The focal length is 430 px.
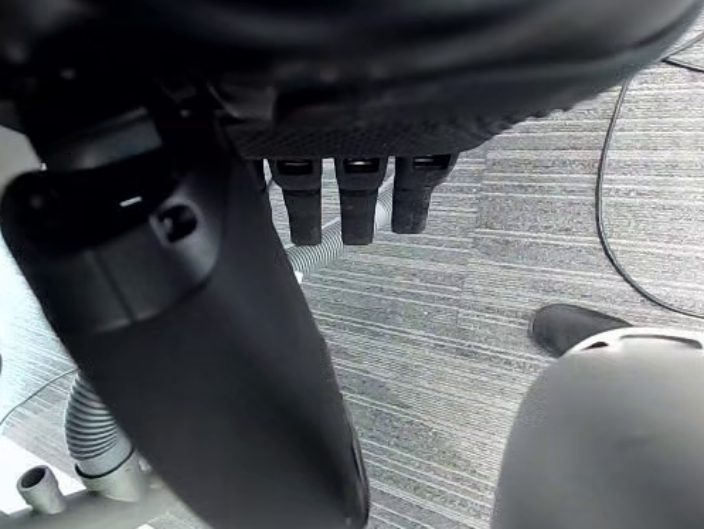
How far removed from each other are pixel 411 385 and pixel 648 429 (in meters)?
0.52

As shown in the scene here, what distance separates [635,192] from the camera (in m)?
0.56

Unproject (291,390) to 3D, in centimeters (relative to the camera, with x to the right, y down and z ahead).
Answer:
(-0.9, 1.9, 6.2)

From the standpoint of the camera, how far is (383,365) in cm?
67.1

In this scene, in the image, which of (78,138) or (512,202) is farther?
(512,202)

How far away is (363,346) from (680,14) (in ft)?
2.14

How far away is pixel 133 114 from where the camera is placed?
0.05 meters

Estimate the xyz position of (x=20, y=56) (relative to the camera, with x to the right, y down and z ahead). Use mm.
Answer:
(-38, -24, 47)

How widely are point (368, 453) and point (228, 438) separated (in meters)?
0.67

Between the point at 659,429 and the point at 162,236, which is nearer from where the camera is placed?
the point at 162,236

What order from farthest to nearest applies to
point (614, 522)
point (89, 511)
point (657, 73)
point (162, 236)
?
1. point (657, 73)
2. point (89, 511)
3. point (614, 522)
4. point (162, 236)

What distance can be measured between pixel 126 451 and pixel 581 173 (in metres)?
0.61

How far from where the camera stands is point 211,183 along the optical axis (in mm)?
52

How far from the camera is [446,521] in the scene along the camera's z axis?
61.4 cm

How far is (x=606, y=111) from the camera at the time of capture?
1.889 ft

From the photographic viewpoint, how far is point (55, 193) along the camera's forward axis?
0.05 meters

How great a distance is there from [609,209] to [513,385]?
26.1cm

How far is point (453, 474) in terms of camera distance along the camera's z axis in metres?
0.62

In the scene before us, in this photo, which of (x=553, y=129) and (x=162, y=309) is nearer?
(x=162, y=309)

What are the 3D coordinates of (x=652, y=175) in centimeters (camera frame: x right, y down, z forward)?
(36.7, -10.9, 55.0)

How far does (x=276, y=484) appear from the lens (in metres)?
0.07

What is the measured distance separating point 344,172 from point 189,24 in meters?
0.08

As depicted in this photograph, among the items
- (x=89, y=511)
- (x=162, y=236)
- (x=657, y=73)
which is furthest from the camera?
(x=657, y=73)
